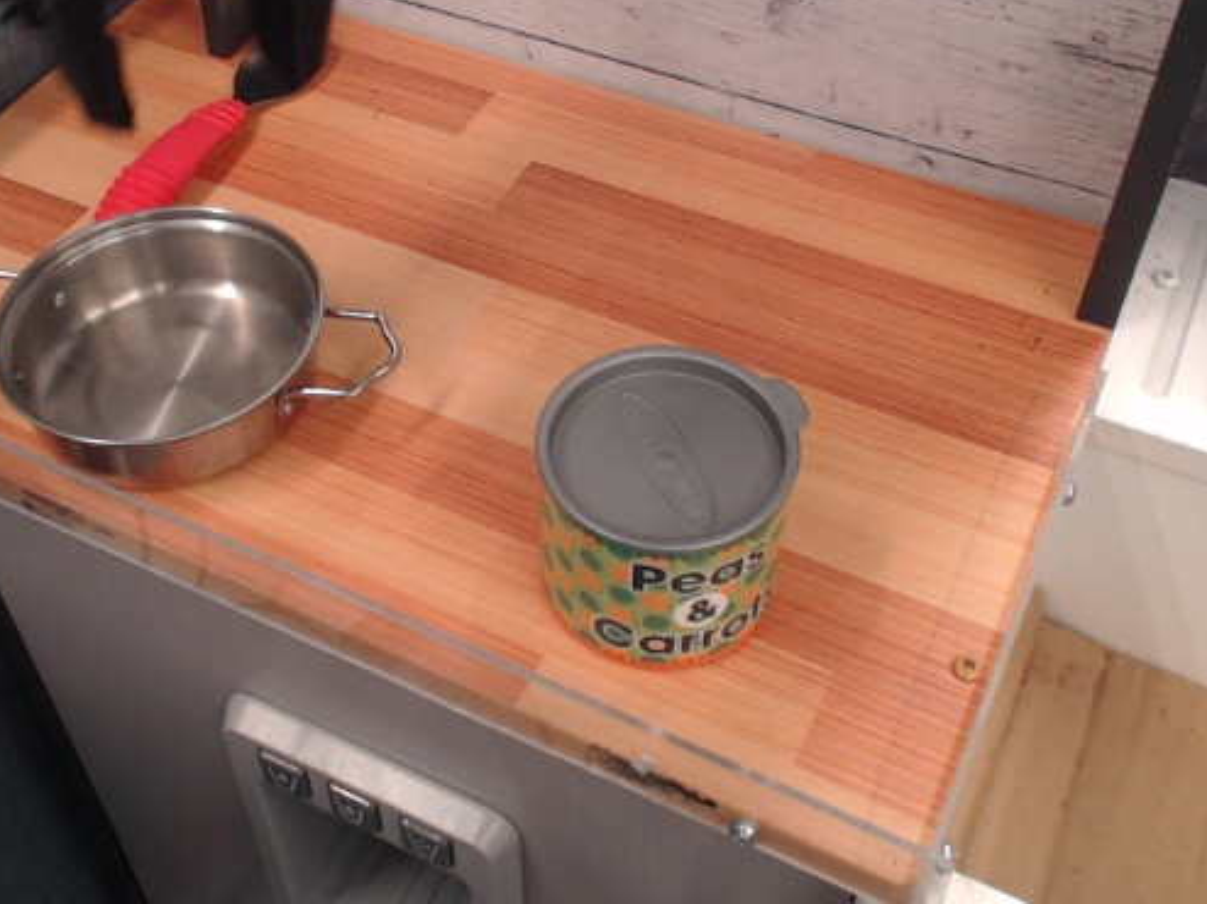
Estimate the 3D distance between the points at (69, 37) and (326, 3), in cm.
7.3
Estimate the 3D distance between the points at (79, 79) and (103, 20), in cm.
1.8
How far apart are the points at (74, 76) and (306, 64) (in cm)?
6.8
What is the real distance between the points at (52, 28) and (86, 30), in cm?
0.8
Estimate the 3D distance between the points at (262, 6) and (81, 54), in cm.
6.7
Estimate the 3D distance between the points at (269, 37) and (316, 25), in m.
0.026
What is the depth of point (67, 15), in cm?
37.5
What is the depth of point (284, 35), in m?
0.427
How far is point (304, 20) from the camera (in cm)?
41.6
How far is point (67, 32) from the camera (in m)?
0.378
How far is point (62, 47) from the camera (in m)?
0.381
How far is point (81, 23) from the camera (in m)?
0.378
